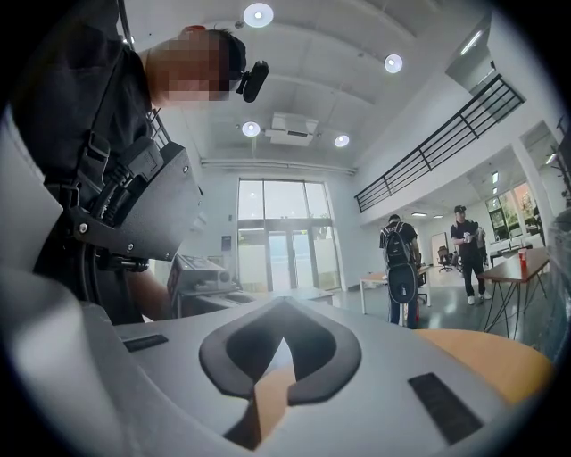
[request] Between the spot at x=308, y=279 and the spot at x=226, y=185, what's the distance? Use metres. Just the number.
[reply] 5.30
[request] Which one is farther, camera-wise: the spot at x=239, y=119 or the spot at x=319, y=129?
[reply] spot at x=319, y=129
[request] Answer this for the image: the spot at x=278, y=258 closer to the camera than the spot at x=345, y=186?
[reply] yes
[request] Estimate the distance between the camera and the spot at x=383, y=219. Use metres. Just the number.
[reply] 5.29
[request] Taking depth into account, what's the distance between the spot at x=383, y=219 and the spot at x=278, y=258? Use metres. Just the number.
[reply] 4.94
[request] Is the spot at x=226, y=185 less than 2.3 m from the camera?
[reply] no
